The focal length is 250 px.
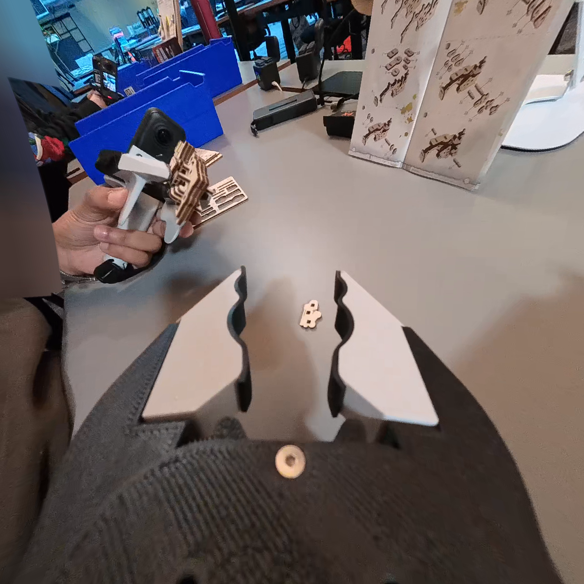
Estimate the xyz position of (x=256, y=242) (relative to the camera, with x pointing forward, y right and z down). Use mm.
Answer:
(290, -42, -58)

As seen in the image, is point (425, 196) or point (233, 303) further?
point (425, 196)

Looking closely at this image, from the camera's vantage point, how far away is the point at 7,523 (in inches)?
6.09

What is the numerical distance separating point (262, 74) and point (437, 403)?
82.3cm

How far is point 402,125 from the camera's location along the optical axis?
0.28 m

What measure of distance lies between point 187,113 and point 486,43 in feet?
1.62

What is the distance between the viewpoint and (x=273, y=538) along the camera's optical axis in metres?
0.04

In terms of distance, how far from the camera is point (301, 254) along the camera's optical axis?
0.26 metres

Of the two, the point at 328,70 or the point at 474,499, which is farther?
the point at 328,70

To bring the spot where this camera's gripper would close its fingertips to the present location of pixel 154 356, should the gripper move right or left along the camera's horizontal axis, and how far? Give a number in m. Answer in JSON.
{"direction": "left", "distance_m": 0.044}

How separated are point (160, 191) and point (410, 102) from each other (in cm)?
28.8

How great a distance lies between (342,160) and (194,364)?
355mm

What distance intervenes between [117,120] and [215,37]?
2.345 feet

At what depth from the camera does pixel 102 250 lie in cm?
24.8

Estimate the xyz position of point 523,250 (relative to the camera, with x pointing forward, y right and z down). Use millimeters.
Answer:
(191, 180, -32)

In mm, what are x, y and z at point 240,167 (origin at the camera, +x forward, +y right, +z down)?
(425, -89, -215)

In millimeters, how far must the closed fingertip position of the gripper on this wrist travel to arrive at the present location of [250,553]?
127

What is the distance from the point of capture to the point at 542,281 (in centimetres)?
17.3

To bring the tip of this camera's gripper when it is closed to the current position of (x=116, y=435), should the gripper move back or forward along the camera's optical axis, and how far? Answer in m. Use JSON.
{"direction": "back", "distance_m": 0.095}

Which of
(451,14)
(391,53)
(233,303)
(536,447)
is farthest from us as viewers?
(391,53)

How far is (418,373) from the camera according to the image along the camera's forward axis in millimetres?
73

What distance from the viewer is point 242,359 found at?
3.03 inches

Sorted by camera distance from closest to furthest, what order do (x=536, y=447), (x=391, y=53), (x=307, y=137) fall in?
(x=536, y=447), (x=391, y=53), (x=307, y=137)

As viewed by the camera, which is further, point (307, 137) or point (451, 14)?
point (307, 137)

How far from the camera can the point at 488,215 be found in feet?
0.72

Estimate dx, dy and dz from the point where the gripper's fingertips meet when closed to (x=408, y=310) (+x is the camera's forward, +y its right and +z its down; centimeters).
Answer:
(3.6, 9.0, 2.8)

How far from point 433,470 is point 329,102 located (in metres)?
0.59
